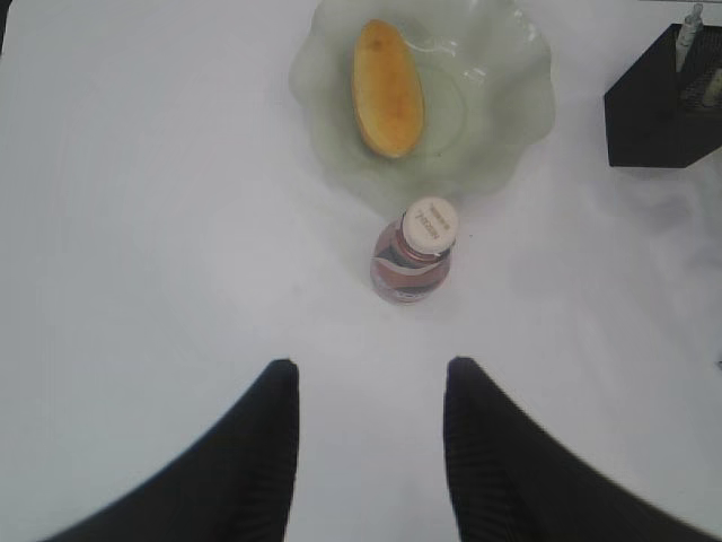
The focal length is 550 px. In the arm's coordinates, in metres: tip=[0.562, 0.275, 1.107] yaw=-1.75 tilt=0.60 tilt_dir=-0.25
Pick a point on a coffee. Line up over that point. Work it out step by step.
Coffee: at (413, 248)
Spot straight below the gripper: (344, 385)
Offset right in the image ≈ 0.036 m
Offset up in the image ≈ 0.080 m
Image right, in the arm's axes = (cos(yaw), sin(yaw)) = (cos(-1.75), sin(-1.75)) = (-0.178, -0.984)
Image up, in the arm's axes = (-sin(yaw), cos(yaw)) = (0.984, -0.178)
Move = offset right · image right + offset up · image up = 0.036 · (-0.178, -0.984) + 0.080 · (0.984, -0.178) = (0.072, -0.050) m
New position = tip + move = (0.562, 0.275) + (0.072, -0.050) = (0.634, 0.225) m
Length of the move = √(0.072² + (-0.050)²) = 0.088 m
Lined up to begin with (within 0.02 m)? 0.088 ≥ 0.02, so no
